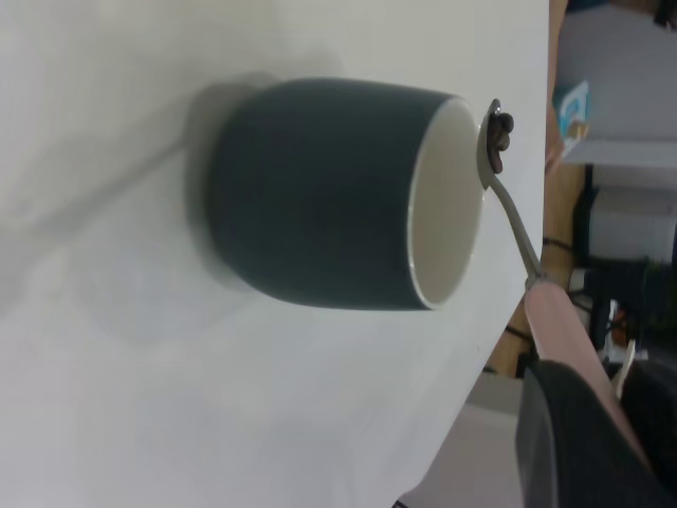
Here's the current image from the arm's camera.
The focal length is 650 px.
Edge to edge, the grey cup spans 12.1 cm.
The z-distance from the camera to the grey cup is 22.7 cm.
